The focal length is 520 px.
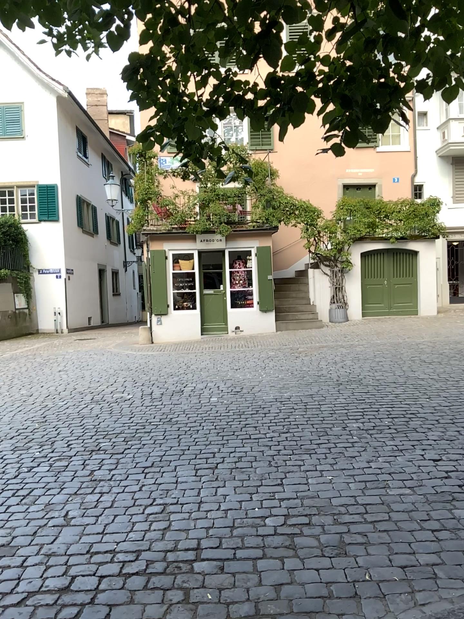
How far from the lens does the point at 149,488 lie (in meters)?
3.90

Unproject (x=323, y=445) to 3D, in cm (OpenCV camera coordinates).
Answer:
(81, 123, 460)

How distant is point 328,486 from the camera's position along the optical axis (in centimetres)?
379

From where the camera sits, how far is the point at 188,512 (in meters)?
3.48

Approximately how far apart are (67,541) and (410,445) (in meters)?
2.87

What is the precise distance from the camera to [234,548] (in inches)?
118

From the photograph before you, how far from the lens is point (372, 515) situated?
3314mm

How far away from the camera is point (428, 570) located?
105 inches

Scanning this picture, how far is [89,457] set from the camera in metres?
4.68

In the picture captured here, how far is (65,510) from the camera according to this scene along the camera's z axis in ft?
11.8

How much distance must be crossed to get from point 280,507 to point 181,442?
1.66 metres

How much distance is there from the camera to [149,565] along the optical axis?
285cm

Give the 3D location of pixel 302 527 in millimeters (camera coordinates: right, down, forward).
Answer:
(431, 1368, 3213)

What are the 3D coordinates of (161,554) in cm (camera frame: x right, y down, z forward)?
(-41, 142, 297)
